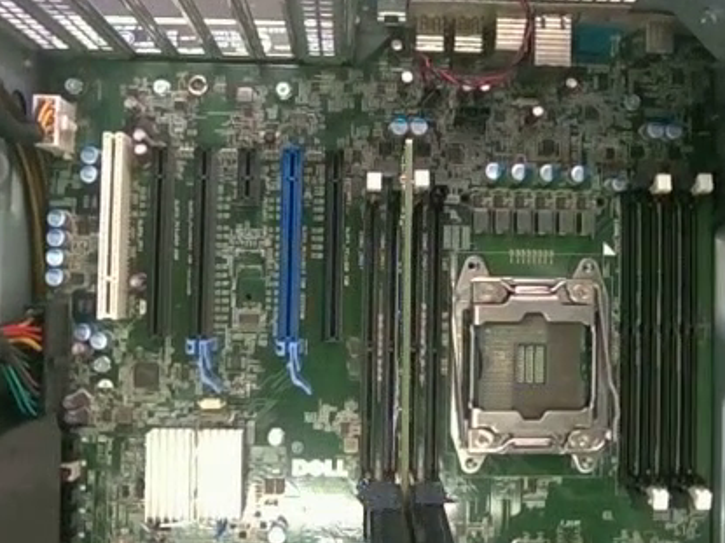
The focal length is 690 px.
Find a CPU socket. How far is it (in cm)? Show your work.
Location: (531, 337)
Edge pixels: (535, 278), (535, 453)
Apparent span = 453 - 278 = 175 px
Physical span ≈ 8.3 cm
Depth = focal length · physical span / apparent span = 690 · 8.3 / 175 = 32.7 cm
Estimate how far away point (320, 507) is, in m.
0.33
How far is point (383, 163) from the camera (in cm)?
33.4
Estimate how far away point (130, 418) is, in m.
0.32
